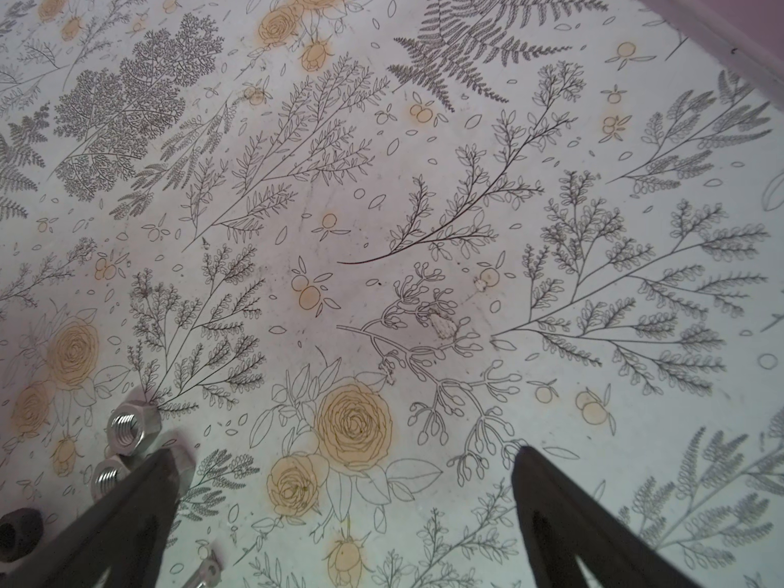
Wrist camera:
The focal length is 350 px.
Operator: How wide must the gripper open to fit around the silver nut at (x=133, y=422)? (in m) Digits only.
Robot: 0.027
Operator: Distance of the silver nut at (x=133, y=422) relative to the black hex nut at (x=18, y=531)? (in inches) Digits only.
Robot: 3.3
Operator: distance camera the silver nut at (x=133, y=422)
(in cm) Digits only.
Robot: 19.4
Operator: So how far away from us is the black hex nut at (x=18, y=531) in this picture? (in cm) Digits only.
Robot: 19.0
